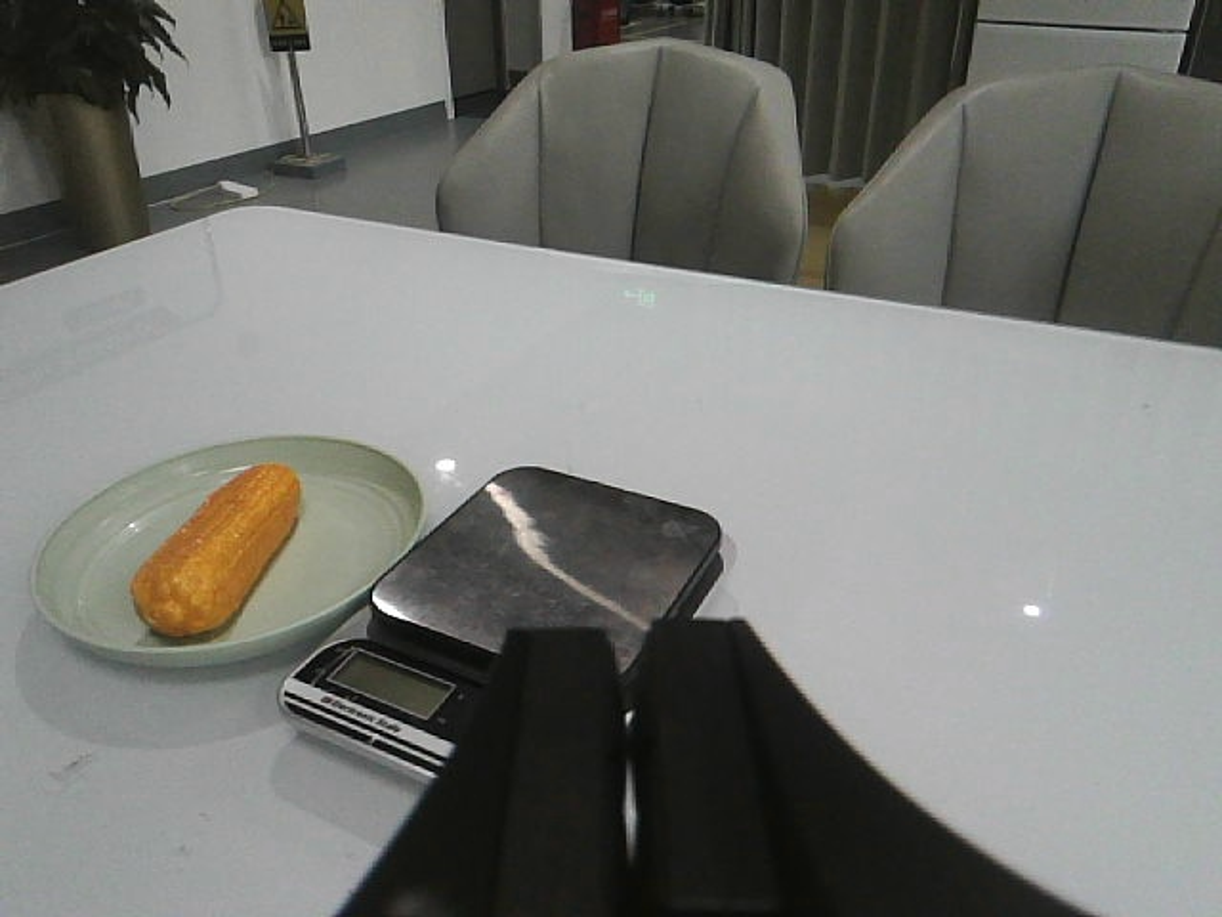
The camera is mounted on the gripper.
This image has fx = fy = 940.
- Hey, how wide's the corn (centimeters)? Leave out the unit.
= 4.9
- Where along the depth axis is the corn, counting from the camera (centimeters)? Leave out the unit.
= 45.2
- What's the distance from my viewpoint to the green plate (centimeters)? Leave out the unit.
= 56.7
